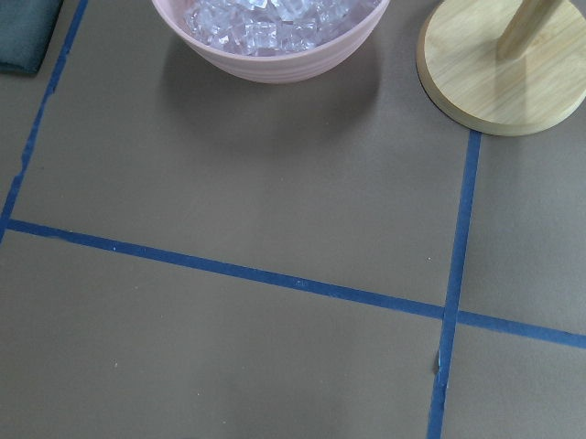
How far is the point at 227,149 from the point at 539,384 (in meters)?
0.32

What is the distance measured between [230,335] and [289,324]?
0.163 ft

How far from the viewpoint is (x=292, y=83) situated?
1.276 feet

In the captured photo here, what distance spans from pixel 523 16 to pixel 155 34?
324 mm

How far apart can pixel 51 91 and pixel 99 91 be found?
1.94 inches

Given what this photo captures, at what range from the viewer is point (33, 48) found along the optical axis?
1.343 ft

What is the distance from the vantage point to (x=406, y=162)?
364 millimetres

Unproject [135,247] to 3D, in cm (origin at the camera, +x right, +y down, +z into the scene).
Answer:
(-13.8, 2.6, 36.9)

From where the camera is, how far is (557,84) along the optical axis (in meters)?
0.35

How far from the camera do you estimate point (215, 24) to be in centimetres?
34.1

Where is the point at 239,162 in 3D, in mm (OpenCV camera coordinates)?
(-49, -50, 377)

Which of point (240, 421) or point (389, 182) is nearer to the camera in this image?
point (240, 421)

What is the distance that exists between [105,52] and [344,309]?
0.34m

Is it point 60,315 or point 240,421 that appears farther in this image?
point 60,315

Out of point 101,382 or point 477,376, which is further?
point 101,382

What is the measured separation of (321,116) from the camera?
0.38m

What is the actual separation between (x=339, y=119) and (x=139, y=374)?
275 mm

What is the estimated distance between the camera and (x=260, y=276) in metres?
0.35

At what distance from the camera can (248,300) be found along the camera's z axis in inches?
13.80

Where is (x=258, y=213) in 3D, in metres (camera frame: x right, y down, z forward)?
(-0.031, -0.004, 0.365)

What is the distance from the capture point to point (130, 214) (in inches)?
14.79
